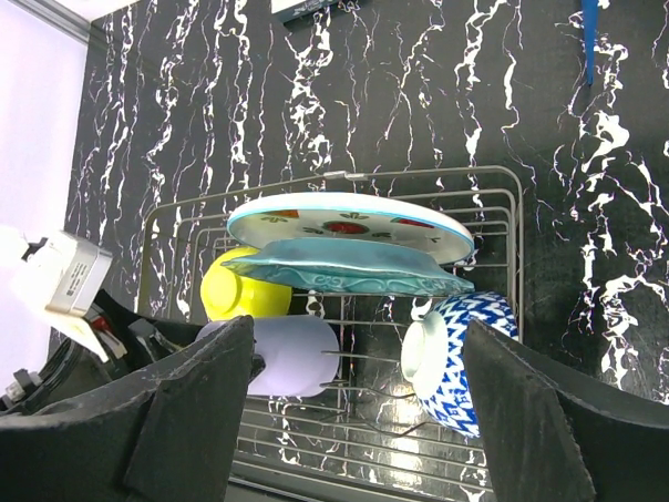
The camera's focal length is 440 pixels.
1. Which way do you shift the gripper sideways to narrow the gap between it and the blue-white bowl at pixel (432, 349)?
right
2. Toward the dish rack at pixel (360, 440), how far does the blue-white bowl at pixel (432, 349) need to go in each camera direction: left/right, up/down, forward/back?
left 2.1 inches; down 4.9 inches; forward 5.6 inches
